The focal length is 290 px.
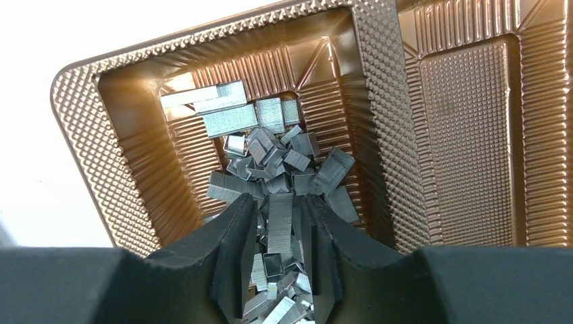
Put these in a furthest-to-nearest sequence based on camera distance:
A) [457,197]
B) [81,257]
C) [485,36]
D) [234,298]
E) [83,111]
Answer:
[457,197] > [485,36] > [83,111] > [234,298] > [81,257]

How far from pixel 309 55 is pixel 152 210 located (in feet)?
0.326

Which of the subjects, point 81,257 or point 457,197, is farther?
point 457,197

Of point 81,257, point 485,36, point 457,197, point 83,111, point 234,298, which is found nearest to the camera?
point 81,257

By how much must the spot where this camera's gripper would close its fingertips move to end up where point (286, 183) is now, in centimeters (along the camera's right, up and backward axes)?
(0.4, 0.7, -0.2)

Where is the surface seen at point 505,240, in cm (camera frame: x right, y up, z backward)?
(13.3, -4.8, -17.5)

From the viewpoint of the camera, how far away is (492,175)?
0.538 ft

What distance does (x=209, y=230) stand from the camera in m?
0.092

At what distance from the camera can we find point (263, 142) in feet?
0.484

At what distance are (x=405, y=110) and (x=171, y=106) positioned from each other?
108 millimetres

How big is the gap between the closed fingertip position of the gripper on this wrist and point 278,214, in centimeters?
0.9

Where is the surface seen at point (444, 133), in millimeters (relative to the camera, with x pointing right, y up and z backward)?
(87, 15, -157)

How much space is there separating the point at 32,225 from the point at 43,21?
0.376ft

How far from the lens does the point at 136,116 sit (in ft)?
0.407

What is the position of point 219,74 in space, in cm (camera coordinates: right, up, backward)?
(-3.1, 4.2, -14.3)

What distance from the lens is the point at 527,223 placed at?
167 millimetres

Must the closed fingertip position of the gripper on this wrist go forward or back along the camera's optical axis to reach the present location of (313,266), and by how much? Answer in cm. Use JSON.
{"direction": "back", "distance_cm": 5.4}

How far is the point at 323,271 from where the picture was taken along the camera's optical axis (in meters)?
0.076

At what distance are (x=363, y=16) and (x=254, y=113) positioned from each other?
0.228 ft

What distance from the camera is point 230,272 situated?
0.252 ft

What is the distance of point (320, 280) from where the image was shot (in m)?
0.082

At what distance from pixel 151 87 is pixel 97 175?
1.95 inches

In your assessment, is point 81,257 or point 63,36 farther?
point 63,36

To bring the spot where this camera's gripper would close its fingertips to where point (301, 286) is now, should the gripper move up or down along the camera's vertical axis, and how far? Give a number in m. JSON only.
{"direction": "down", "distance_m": 0.051}

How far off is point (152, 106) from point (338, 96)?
0.089 meters

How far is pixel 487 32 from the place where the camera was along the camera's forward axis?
14.1cm

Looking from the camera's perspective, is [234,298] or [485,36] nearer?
[234,298]
